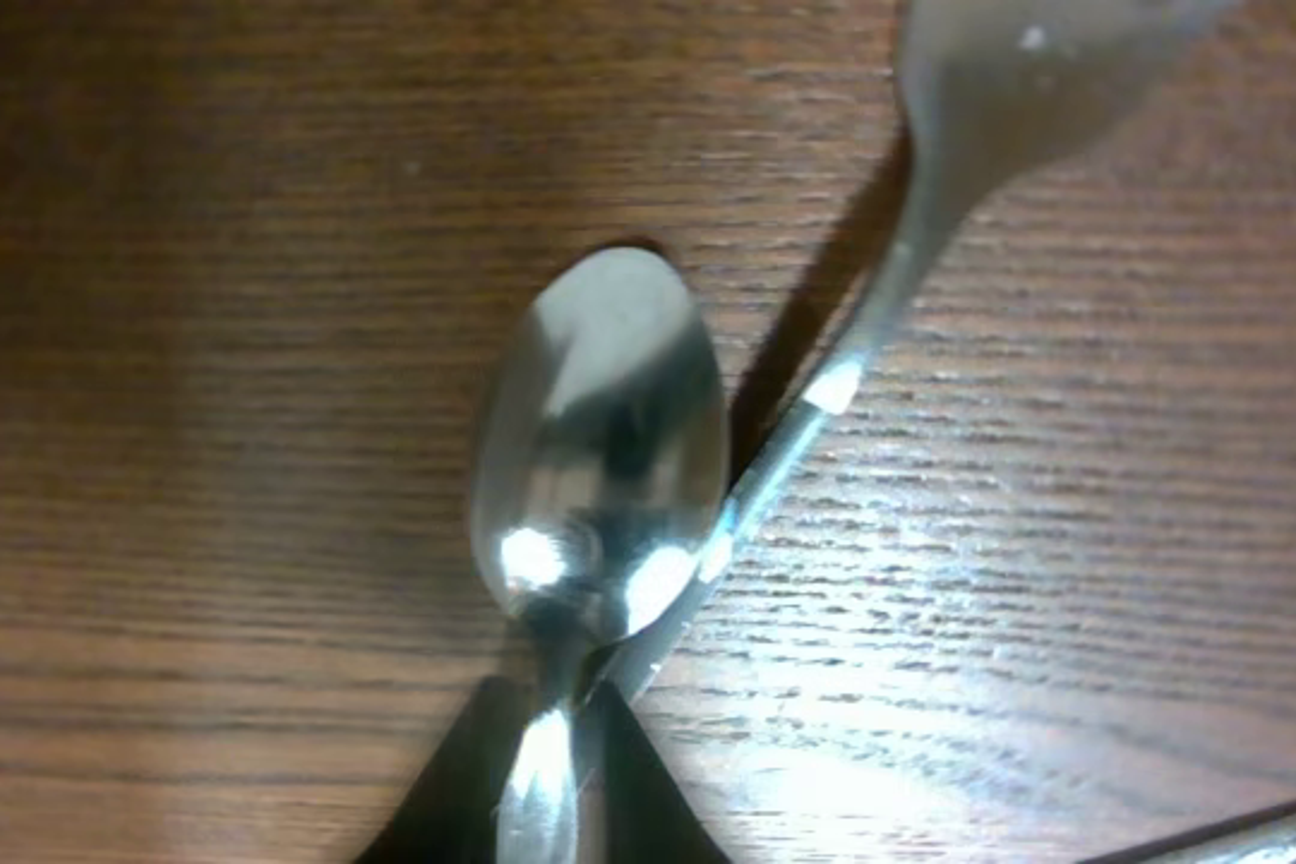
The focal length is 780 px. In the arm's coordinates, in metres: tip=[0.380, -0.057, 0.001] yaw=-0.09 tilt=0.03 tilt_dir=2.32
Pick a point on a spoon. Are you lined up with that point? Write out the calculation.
Spoon: at (603, 435)
Spot straight below the gripper: (540, 678)
Gap right in the image ~ 0.007 m
Gap up in the image ~ 0.035 m
Image right, in the arm's axes = (cos(yaw), sin(yaw)) = (cos(-0.09), sin(-0.09)) = (0.996, -0.090)
Image up, in the arm's axes = (-sin(yaw), cos(yaw)) = (0.090, 0.996)
Move = gap right * image right + gap up * image up = 0.007 * (0.996, -0.090) + 0.035 * (0.090, 0.996) = (0.010, 0.034) m
Goal = tip + move = (0.380, -0.057) + (0.010, 0.034) = (0.390, -0.023) m
Length of the move = sqrt(0.010**2 + 0.034**2) = 0.035 m
Lined up (within 0.02 m)? 0.035 >= 0.02, so no
